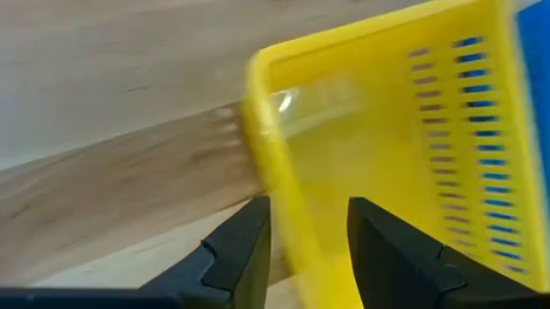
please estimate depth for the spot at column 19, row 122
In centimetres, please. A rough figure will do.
~14 cm.

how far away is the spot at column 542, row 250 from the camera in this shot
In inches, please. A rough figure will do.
~7 in.

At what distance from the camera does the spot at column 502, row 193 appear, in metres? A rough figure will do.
~0.18 m.

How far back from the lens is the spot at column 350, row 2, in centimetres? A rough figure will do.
~19 cm.

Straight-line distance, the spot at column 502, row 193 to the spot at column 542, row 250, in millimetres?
~31 mm.

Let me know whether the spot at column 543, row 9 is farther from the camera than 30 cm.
Nope.

